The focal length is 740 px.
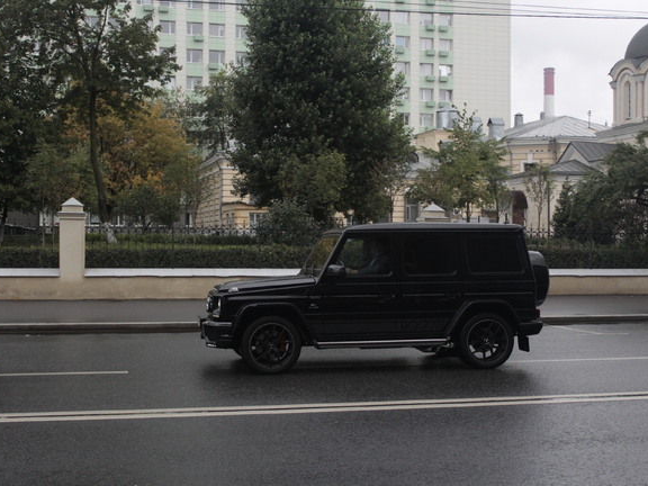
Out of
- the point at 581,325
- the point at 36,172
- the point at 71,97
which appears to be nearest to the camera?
the point at 581,325

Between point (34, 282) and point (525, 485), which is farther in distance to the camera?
point (34, 282)

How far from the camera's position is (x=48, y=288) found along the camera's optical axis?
19245mm

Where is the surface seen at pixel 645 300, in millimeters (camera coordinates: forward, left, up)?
(20768, -8996, -1623)

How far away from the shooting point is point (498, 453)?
6.10 metres

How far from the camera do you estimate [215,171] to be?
173 feet

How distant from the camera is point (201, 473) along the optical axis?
5.54 metres

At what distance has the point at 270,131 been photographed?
31519mm

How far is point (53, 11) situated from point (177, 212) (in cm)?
1549

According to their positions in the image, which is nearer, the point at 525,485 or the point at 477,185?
the point at 525,485

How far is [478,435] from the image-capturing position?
6.64 metres

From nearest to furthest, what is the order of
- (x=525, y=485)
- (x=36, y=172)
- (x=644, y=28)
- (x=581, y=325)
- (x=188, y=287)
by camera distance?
(x=525, y=485), (x=581, y=325), (x=188, y=287), (x=36, y=172), (x=644, y=28)

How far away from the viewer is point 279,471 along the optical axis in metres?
5.59

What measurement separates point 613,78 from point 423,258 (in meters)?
50.8

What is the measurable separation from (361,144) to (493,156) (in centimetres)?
1512

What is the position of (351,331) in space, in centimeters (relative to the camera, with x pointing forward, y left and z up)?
(977, -36, -116)

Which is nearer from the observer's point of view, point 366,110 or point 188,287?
point 188,287

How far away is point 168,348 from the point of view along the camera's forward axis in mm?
12340

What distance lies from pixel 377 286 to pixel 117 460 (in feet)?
15.7

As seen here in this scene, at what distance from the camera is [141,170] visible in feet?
157

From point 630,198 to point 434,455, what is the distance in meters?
20.4

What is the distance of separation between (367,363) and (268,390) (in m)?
2.53

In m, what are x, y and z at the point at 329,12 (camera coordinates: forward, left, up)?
(30.86, -0.21, 9.57)
